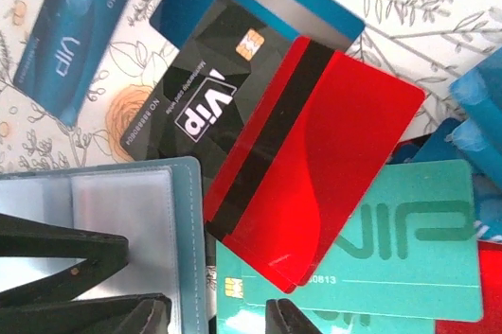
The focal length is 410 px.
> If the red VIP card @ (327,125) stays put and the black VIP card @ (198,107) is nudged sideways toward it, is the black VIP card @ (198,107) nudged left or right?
right
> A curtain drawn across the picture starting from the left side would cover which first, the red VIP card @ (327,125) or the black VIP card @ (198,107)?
the black VIP card
